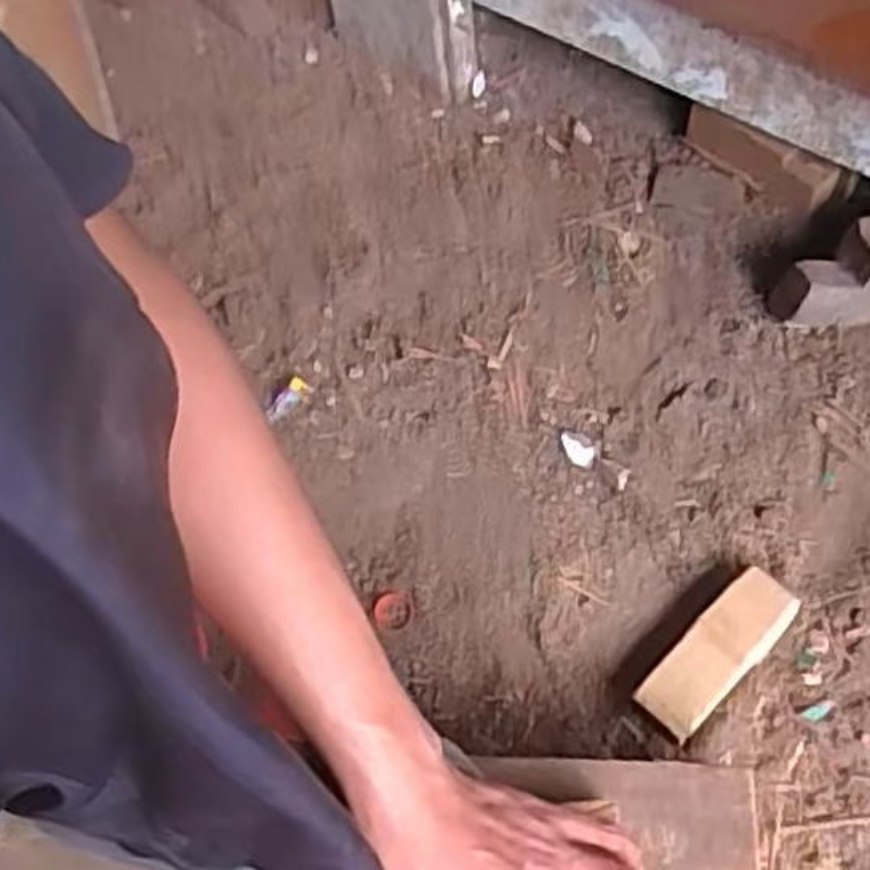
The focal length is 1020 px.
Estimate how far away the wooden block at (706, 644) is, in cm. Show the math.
Opposite edges: (781, 585), (655, 720)
Actual span ≈ 12.7 cm
Span in the image = √((781 - 655)² + (720 - 585)²) = 185 px
Depth = focal length · actual span / span in the image = 1020 · 12.7 / 185 = 70.0 cm
